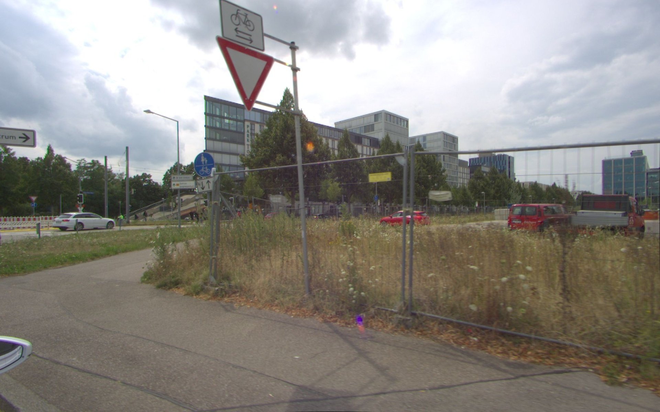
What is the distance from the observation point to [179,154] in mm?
30989

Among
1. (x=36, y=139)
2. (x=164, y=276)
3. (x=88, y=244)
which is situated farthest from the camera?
(x=88, y=244)

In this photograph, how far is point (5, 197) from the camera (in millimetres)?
54116

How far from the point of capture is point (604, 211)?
17731 mm

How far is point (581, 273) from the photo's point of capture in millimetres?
3720

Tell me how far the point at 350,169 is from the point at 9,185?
55.7 m

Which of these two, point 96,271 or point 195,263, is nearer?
point 195,263

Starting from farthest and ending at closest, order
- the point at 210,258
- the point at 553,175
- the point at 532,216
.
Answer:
the point at 532,216 → the point at 210,258 → the point at 553,175

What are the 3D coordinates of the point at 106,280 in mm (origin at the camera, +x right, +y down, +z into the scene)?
(-4822, 1417, 7255)

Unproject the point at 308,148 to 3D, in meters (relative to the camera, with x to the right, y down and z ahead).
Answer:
(-2.24, -6.27, 34.66)

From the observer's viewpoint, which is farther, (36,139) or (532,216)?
(532,216)

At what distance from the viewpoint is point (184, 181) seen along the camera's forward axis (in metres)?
30.7

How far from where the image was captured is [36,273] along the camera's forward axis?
28.6 ft

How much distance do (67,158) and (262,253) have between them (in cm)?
6859

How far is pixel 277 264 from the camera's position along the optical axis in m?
6.32

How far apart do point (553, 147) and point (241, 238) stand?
17.9 ft

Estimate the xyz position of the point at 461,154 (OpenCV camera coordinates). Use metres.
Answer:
(1.38, -0.58, 3.56)

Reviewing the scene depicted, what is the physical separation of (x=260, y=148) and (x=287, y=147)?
344cm

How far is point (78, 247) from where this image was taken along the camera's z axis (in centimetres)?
1329

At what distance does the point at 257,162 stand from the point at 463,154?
32.7m

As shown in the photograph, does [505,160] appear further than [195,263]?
No

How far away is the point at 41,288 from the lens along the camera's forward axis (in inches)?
263

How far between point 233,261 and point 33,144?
9910mm
